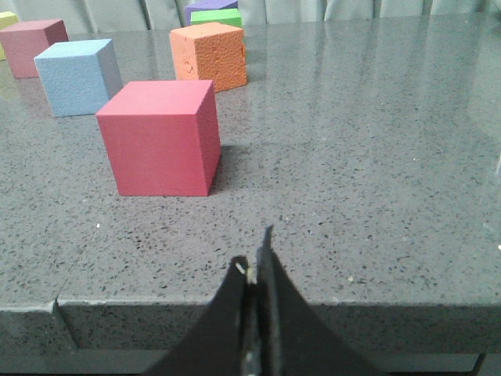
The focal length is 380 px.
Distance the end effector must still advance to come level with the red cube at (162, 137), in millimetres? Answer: Approximately 133 millimetres.
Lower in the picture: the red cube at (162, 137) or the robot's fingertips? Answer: The robot's fingertips.
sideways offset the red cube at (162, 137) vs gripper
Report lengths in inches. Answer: Left by 2.2 inches.
